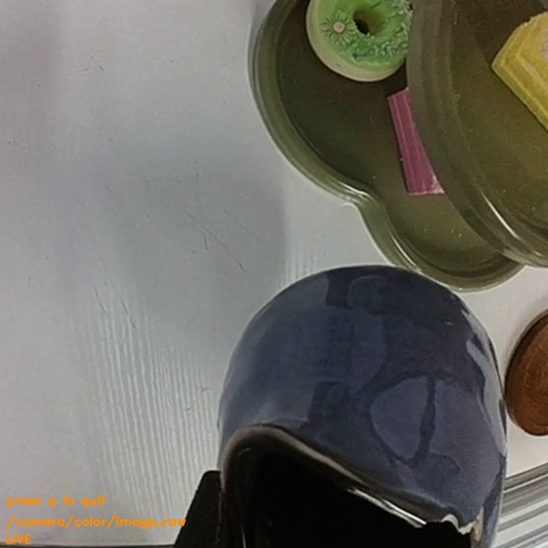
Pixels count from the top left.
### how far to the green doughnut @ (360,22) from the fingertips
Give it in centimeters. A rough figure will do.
26 centimetres

